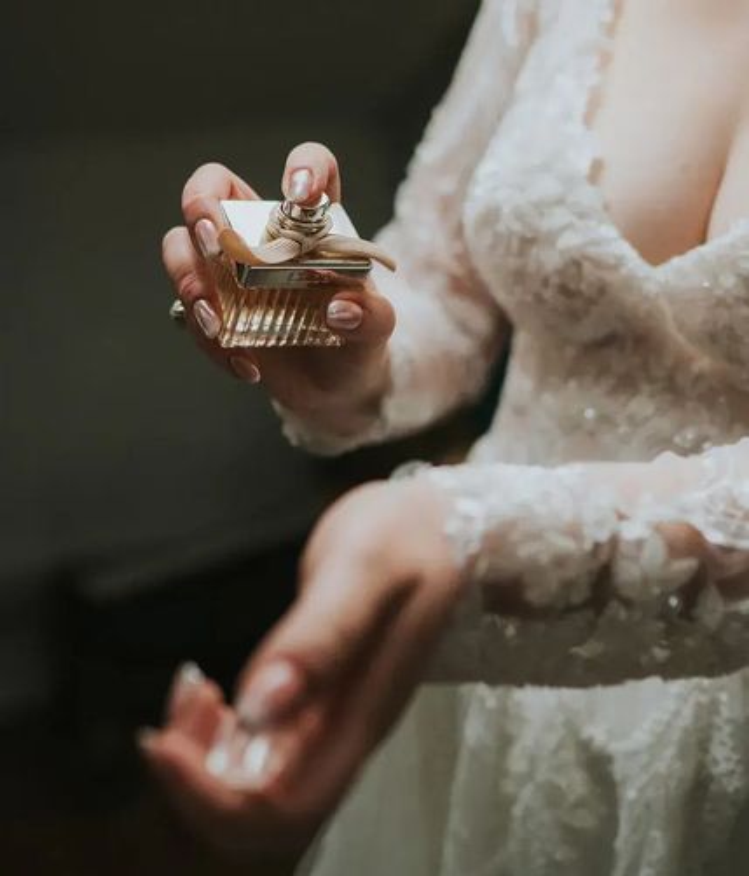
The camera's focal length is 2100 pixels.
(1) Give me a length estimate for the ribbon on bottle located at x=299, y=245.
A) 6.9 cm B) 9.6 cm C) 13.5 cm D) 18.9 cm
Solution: A)
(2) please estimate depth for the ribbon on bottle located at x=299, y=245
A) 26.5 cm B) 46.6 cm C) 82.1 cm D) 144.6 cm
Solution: C)
